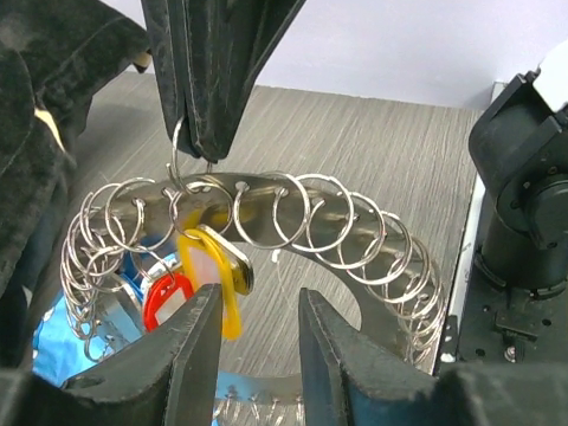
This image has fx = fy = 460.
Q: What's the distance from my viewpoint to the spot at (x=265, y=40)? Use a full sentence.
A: From the lens, the spot at (x=265, y=40) is about 5.6 in away.
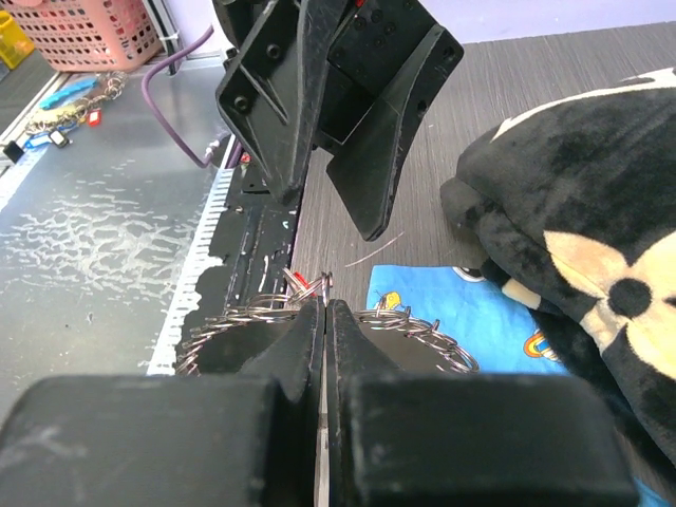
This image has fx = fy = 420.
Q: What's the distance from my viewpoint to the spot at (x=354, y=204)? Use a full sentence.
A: From the lens, the spot at (x=354, y=204) is about 8.5 in away.
